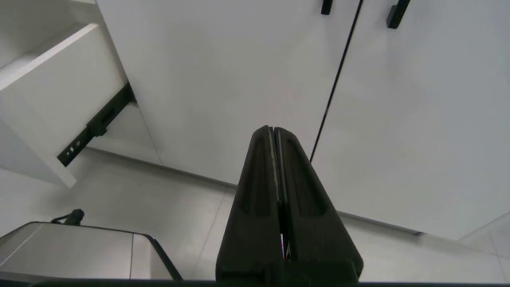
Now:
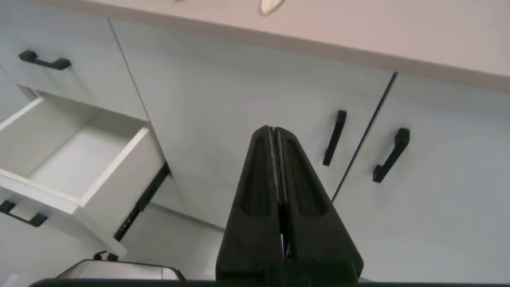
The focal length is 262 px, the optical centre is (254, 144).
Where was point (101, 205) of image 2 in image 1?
[29, 105]
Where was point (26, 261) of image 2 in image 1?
out of view
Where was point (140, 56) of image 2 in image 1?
out of view
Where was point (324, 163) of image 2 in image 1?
[323, 12]
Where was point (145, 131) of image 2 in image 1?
[94, 26]
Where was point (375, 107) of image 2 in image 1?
out of view
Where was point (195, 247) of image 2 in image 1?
[176, 204]
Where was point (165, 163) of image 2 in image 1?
[127, 85]
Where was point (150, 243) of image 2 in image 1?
[122, 203]
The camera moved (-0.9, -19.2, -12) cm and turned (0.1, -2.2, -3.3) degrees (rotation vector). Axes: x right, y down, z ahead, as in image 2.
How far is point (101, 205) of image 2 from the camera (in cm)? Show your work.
In image 1: (29, 105)
Lens distortion: small
With the camera's turn undone = (29, 105) rotated by (-0.1, 2.2, 3.3) degrees = (48, 94)
Disparity in y = 94 - 205 = -111 px
Pixels from centre = 94 - 144 = -50 px
Depth = (focal length × move down - pixels from centre × move ahead) / disparity = (262 × (-19.2) - (-50) × (-12)) / (-111) = (-5030.4 - 600) / (-111) = -5630.4 / (-111) = 50.7 cm
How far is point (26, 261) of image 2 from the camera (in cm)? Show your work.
In image 1: out of view, so can't triangulate
Depth ≈ 86.8 cm
